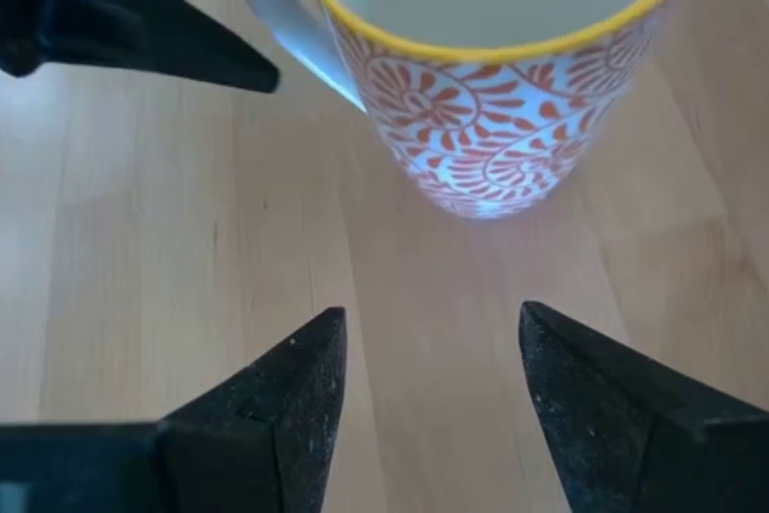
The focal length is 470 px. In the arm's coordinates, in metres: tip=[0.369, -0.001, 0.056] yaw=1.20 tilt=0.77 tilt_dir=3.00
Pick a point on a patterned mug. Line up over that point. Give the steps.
Patterned mug: at (521, 101)
Spot straight below the gripper: (450, 373)
Error right in the picture ~ 0.024 m
Error up in the picture ~ 0.043 m
Picture right, in the arm's axes = (cos(yaw), sin(yaw)) = (cos(1.20), sin(1.20)) = (0.362, 0.932)
Picture up, in the arm's axes = (-sin(yaw), cos(yaw)) = (-0.932, 0.362)
Move = error right * picture right + error up * picture up = 0.024 * (0.362, 0.932) + 0.043 * (-0.932, 0.362) = (-0.031, 0.038) m
New position = tip + move = (0.369, -0.001) + (-0.031, 0.038) = (0.338, 0.037) m
Length of the move = sqrt((-0.031)**2 + 0.038**2) = 0.049 m
Lined up to begin with (within 0.02 m)? 0.049 >= 0.02, so no
